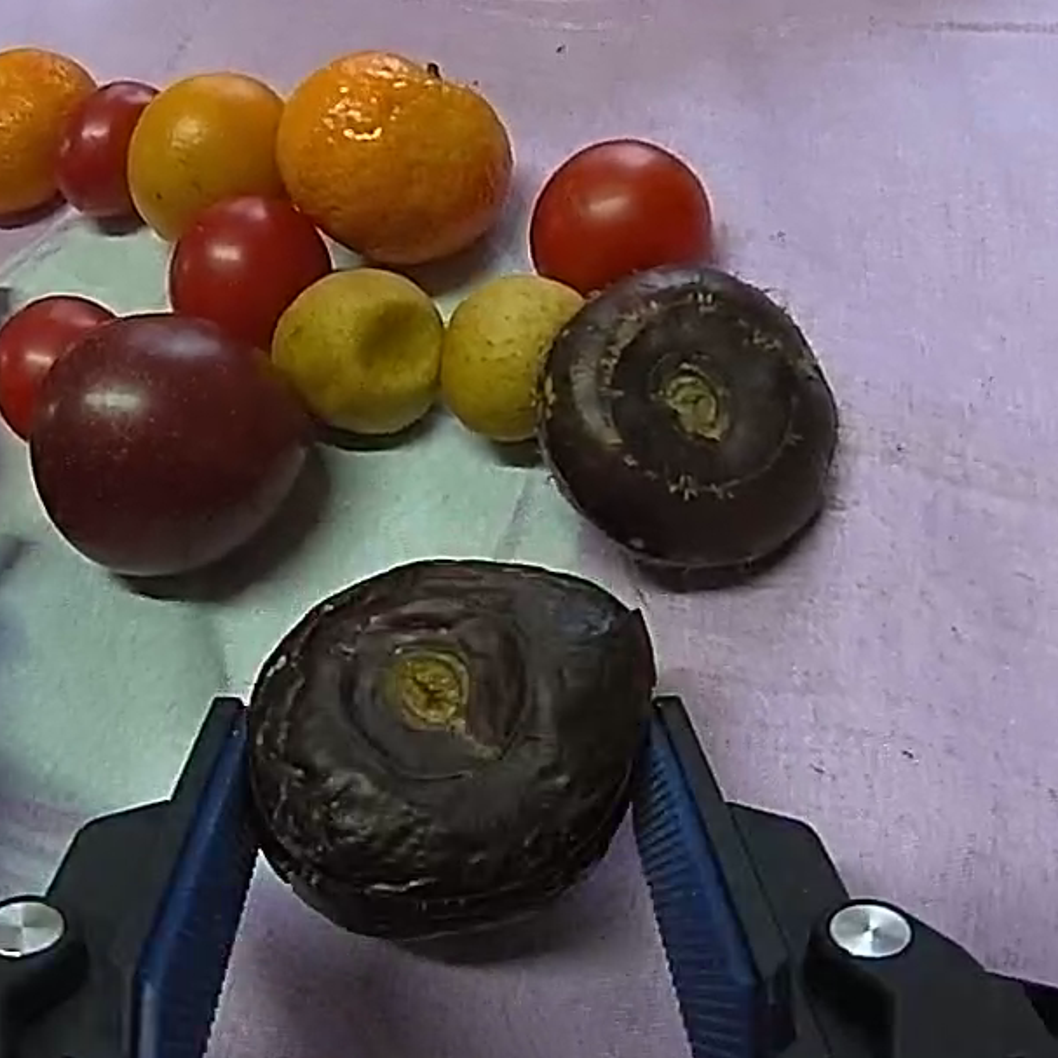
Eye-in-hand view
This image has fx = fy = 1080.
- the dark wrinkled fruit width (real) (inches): 1.6
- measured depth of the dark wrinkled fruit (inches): 4.2
